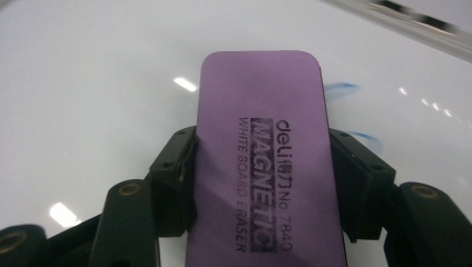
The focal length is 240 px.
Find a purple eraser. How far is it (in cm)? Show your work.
Position in the image: (267, 225)
Endpoints: (196, 159), (331, 159)
Size in the image = 331 − 196 = 135 px
Real size ≈ 4.4 cm
Depth = focal length × real size / size in the image = 240 × 4.4 / 135 = 7.8 cm
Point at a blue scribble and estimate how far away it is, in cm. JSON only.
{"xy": [338, 90], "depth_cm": 12.9}
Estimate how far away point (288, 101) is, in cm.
8.4
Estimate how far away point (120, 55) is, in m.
0.141
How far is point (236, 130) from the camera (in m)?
0.082
